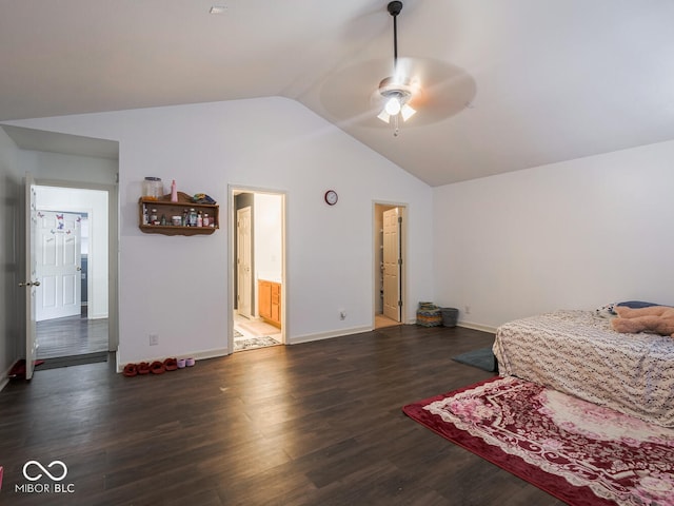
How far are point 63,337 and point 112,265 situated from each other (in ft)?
5.91

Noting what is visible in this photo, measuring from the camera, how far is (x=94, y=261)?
677 centimetres

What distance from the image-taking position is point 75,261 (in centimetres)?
703

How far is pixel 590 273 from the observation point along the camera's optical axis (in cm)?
434

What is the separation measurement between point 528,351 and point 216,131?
4258 millimetres

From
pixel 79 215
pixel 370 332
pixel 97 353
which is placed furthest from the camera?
pixel 79 215

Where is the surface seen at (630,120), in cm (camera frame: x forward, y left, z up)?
(355, -303, 136)

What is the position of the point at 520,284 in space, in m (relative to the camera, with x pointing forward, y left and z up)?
(5.07, -2.71, -0.46)

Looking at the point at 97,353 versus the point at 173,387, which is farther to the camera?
the point at 97,353

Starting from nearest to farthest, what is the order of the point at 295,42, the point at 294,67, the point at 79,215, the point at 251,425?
the point at 251,425
the point at 295,42
the point at 294,67
the point at 79,215

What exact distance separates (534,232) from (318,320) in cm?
335

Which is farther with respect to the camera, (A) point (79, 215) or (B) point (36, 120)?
(A) point (79, 215)

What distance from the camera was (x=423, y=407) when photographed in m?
2.79

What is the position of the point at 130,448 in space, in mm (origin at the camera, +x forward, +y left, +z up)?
(2256, 1358, -1282)

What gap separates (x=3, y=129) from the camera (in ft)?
10.8

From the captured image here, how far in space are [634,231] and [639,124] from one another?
1.18 m

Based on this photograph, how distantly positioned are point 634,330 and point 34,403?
5.29 m

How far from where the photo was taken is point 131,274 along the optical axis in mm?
3758

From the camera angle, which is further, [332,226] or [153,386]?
[332,226]

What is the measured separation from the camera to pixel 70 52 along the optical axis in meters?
2.34

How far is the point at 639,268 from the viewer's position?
3.92 meters

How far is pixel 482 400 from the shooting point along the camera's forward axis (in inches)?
115

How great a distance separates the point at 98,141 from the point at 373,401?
387cm
